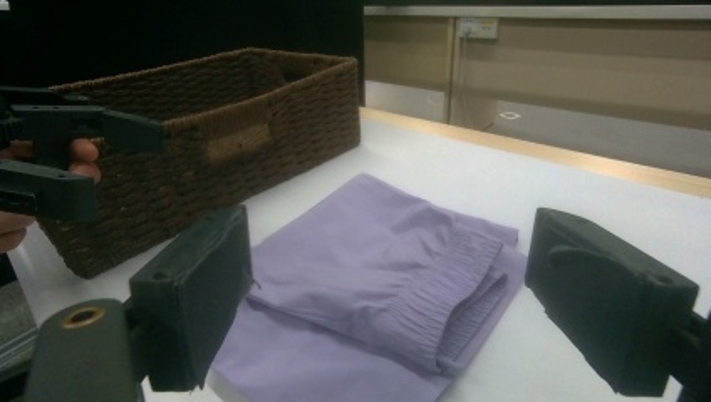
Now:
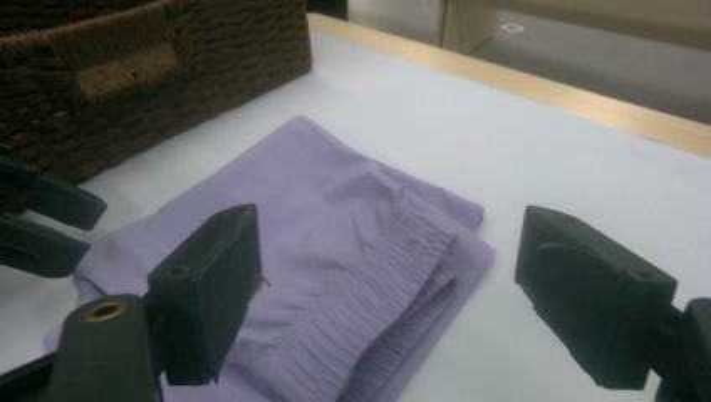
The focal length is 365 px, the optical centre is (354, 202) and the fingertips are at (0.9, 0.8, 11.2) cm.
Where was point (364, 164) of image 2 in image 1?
[421, 203]
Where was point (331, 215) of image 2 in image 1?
[402, 237]
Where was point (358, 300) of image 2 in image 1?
[440, 284]
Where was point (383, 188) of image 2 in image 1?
[441, 216]
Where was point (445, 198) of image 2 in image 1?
[486, 225]
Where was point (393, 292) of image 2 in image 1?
[462, 280]
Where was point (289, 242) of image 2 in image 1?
[372, 257]
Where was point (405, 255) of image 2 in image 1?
[466, 258]
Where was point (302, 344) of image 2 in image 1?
[408, 305]
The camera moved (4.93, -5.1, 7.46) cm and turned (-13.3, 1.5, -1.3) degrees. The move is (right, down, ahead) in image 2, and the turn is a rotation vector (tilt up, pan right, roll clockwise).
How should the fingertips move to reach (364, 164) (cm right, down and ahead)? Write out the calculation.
Match in image 1: (421, 203)
Lens distortion: small
Without the rotation = (421, 203) rotated by (13.3, -1.5, 1.3) degrees = (414, 118)
Disparity in x = 414 - 364 = 50 px
Pixels from centre = 414 - 354 = 60 px
Depth = (focal length * move right - pixels from centre * move ahead) / disparity = (365 * 4.93 - 60 * 7.46) / 50 = (1799.45 - 447.6) / 50 = 1351.85 / 50 = 27.0 cm
Right of the camera = (x - centre x) * depth / focal length = (364 - 354) * 27.0 / 365 = 0.7 cm
Down from the camera = (y - centre y) * depth / focal length = (164 - 202) * 27.0 / 365 = -2.8 cm
Offset = (right, down, depth) - fingertips = (0.7, -2.8, 27.0) - (0.9, 0.8, 11.2) = (-0.2, -3.6, 15.8) cm
Between the fingers? no
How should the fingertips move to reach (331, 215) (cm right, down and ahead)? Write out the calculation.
Match in image 1: (402, 237)
Lens distortion: small
Without the rotation = (402, 237) rotated by (13.3, -1.5, 1.3) degrees = (393, 153)
Disparity in x = 393 - 331 = 62 px
Pixels from centre = 393 - 354 = 39 px
Depth = (focal length * move right - pixels from centre * move ahead) / disparity = (365 * 4.93 - 39 * 7.46) / 62 = (1799.45 - 290.94) / 62 = 1508.51 / 62 = 24.3 cm
Right of the camera = (x - centre x) * depth / focal length = (331 - 354) * 24.3 / 365 = -1.5 cm
Down from the camera = (y - centre y) * depth / focal length = (215 - 202) * 24.3 / 365 = 0.9 cm
Offset = (right, down, depth) - fingertips = (-1.5, 0.9, 24.3) - (0.9, 0.8, 11.2) = (-2.4, 0.1, 13.1) cm
Between the fingers? no
